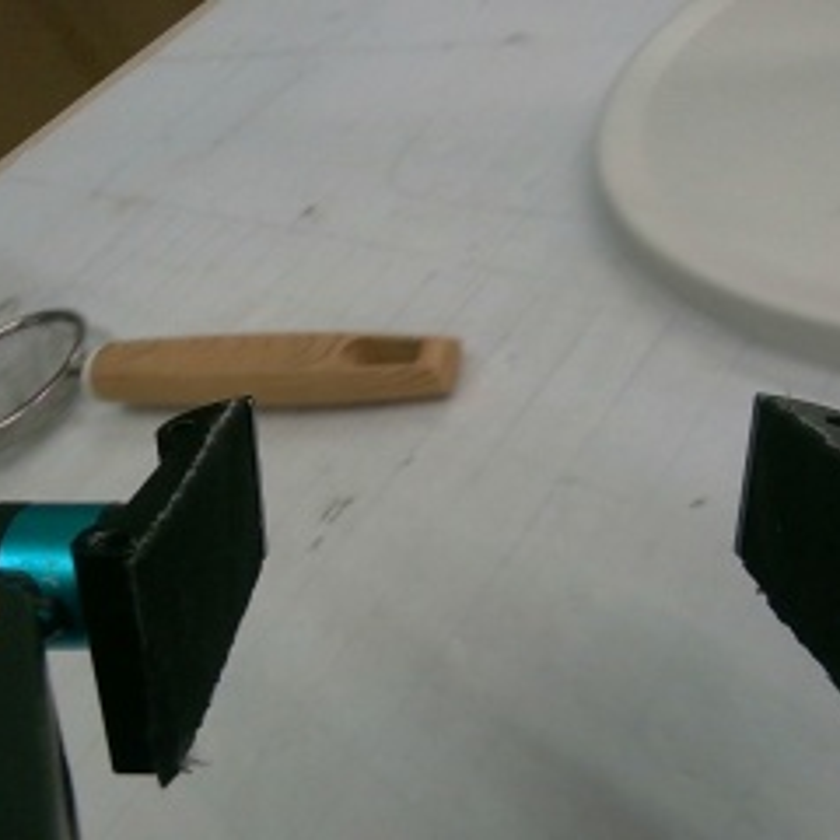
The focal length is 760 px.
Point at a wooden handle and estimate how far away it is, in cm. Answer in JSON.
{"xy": [285, 369], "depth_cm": 20.3}
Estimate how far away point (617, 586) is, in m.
0.14
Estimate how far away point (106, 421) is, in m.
0.25
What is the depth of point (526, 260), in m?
0.22
